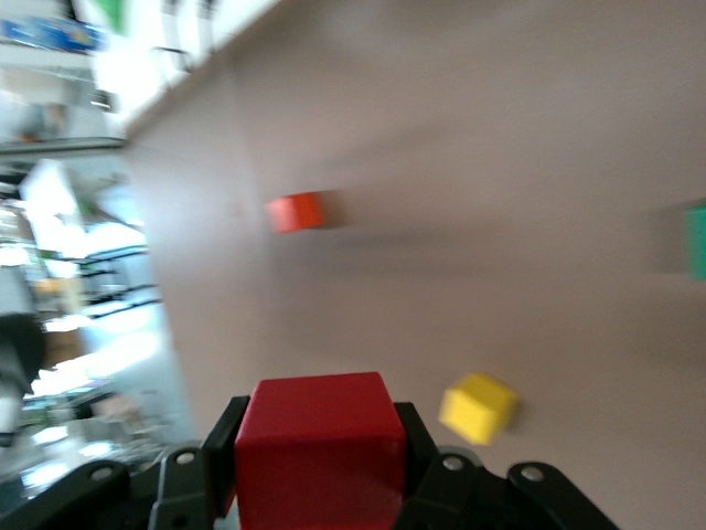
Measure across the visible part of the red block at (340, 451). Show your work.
Real size ≈ 5.0 cm
Edges: (235, 451), (404, 451)
Size in pixels = 404 − 235 = 169 px
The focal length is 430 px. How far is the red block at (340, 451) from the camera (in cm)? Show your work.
Distance = focal length × real size ÷ size in pixels = 430 × 5.0 ÷ 169 = 12.7 cm
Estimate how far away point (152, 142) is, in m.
1.074
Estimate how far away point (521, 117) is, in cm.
38.8
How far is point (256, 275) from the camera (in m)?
0.837
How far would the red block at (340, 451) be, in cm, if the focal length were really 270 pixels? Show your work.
Distance = focal length × real size ÷ size in pixels = 270 × 5.0 ÷ 169 = 8.0 cm
